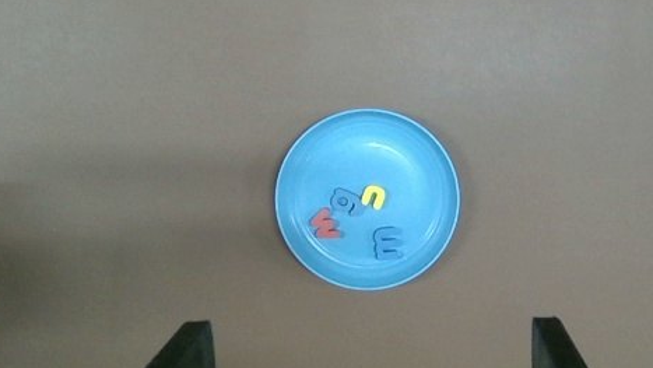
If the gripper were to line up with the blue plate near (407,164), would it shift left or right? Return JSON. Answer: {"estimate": "right"}
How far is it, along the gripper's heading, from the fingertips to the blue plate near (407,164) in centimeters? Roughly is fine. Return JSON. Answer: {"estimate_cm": 43}
